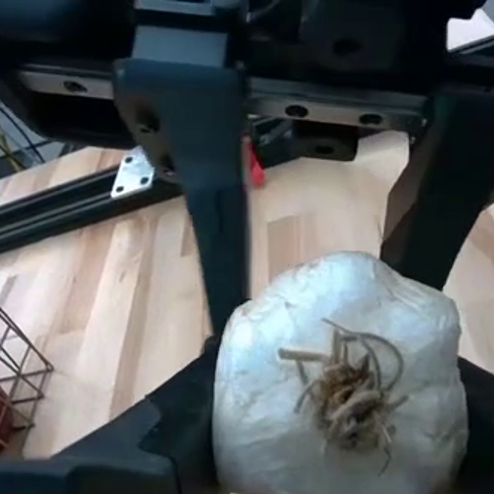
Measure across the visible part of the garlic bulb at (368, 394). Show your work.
True size ≈ 3.9 cm
Opposite edges: (215, 394), (463, 394)
Apparent size = 463 - 215 = 248 px
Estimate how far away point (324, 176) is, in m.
0.458
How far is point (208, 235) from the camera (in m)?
0.112
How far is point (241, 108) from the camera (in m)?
0.105
